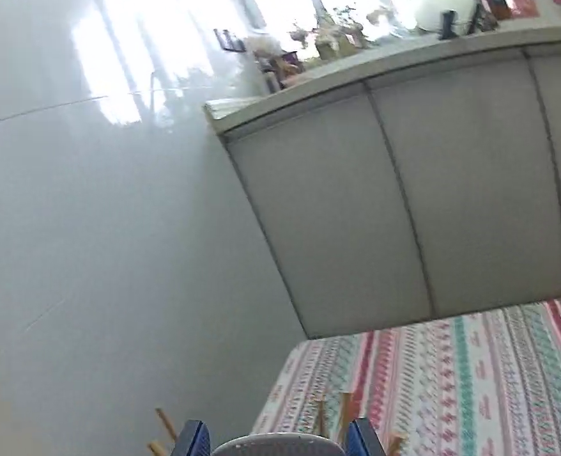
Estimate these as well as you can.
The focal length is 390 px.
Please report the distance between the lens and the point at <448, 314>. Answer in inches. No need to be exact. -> 40
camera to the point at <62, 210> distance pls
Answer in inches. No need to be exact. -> 22
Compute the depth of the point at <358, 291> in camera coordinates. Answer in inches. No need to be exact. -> 43
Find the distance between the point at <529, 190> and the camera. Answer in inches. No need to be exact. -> 33
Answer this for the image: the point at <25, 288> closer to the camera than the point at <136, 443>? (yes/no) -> yes
